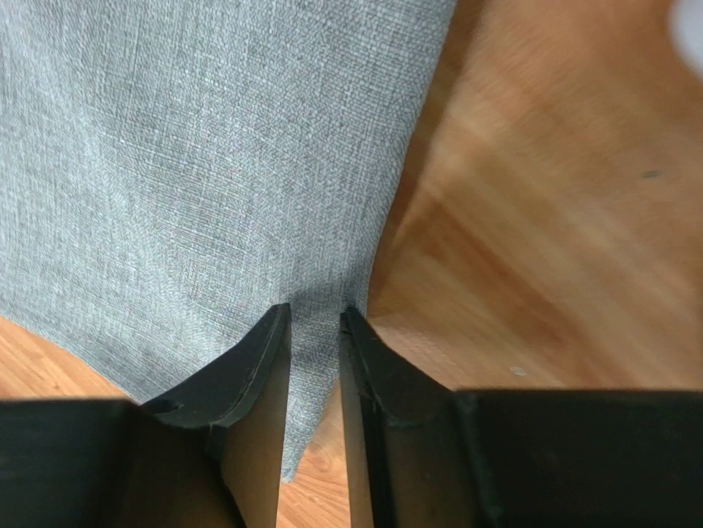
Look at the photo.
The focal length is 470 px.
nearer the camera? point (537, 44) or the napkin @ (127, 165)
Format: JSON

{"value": "point (537, 44)"}

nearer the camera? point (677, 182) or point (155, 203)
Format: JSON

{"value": "point (677, 182)"}

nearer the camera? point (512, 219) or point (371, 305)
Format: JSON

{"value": "point (512, 219)"}

